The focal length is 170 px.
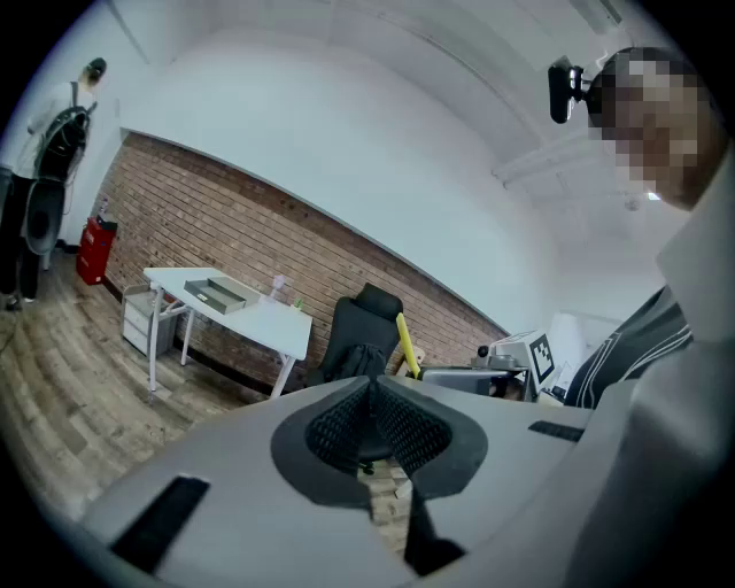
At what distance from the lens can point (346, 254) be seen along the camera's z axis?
119.7cm

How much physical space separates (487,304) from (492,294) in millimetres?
114

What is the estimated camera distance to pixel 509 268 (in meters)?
1.509

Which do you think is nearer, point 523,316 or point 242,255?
point 242,255

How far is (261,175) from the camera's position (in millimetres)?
851

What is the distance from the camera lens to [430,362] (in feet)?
4.993

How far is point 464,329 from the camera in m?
1.590

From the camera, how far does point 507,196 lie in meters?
1.407

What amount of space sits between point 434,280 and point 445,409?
4.389 feet

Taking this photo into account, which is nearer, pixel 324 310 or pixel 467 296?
pixel 324 310

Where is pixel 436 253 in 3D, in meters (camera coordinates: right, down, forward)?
(0.515, -0.303, 1.241)

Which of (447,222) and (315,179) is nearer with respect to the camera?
(315,179)

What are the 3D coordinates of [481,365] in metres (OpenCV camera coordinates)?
(0.152, 0.098, 0.200)

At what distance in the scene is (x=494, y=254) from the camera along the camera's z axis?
4.664 ft

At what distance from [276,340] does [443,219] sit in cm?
135.5

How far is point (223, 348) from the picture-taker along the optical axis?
3.364ft

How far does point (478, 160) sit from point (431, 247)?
111.7 centimetres

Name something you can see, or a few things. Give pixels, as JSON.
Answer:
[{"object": "yellow bar", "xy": [405, 343]}]
